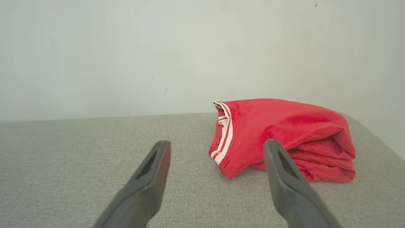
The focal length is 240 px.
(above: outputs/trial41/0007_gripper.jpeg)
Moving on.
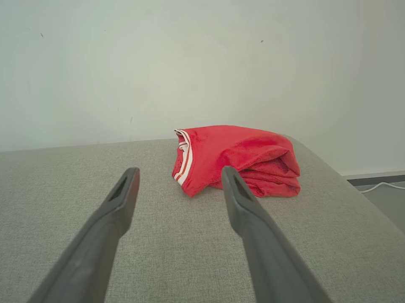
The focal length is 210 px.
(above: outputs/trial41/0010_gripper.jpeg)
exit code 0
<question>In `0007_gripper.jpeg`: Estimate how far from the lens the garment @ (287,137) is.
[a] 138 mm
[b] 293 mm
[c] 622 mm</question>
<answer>b</answer>
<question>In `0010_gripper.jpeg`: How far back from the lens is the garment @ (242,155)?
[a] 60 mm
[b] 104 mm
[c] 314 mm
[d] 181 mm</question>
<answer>c</answer>
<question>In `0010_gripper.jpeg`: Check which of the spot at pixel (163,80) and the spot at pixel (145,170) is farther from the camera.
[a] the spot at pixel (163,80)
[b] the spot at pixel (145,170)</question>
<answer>a</answer>
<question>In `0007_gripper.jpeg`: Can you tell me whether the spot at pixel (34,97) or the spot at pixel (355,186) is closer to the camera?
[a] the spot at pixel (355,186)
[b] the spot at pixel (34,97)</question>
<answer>a</answer>
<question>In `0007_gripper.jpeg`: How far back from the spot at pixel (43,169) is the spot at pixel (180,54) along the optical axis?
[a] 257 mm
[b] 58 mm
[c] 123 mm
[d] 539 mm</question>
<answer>a</answer>
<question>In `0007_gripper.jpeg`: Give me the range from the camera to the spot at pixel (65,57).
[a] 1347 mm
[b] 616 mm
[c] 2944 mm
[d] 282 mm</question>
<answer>b</answer>
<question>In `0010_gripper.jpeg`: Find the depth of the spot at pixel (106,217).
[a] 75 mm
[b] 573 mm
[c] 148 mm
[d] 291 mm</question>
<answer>a</answer>
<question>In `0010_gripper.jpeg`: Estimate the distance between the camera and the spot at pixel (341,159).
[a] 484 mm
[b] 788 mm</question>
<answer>b</answer>
